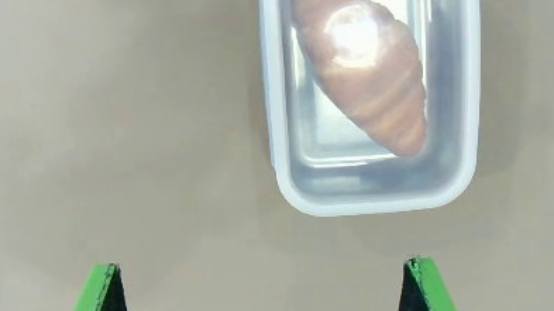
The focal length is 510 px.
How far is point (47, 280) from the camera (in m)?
0.424
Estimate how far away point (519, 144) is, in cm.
37.0
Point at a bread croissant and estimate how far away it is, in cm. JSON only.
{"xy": [361, 49], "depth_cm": 31.0}
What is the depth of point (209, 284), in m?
0.415
